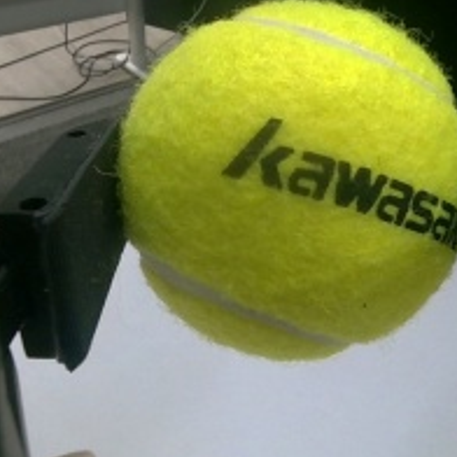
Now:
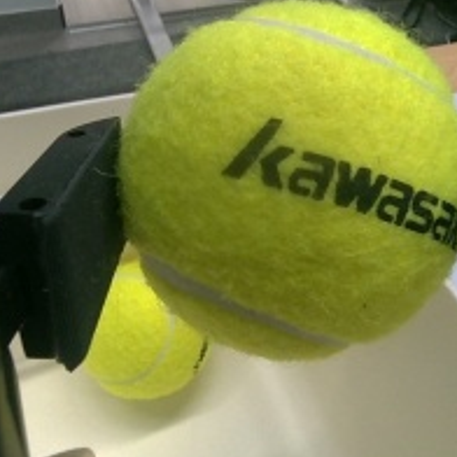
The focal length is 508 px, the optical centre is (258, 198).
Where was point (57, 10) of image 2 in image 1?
out of view
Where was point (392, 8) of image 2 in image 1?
hidden
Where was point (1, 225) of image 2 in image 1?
on the gripper
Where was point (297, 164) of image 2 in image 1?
moved
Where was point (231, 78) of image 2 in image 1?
moved
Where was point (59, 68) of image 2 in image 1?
out of view
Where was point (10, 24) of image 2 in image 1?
out of view
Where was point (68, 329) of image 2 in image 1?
on the gripper
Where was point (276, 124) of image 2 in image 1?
moved
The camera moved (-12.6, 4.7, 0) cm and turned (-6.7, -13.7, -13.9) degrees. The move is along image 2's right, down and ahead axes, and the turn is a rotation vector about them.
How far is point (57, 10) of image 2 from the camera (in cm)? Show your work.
Same point in image 1: out of view, so can't triangulate
Depth by eye ≈ 162.1 cm
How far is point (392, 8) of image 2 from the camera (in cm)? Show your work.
Same point in image 1: hidden, so can't triangulate
Depth by eye ≈ 201.8 cm
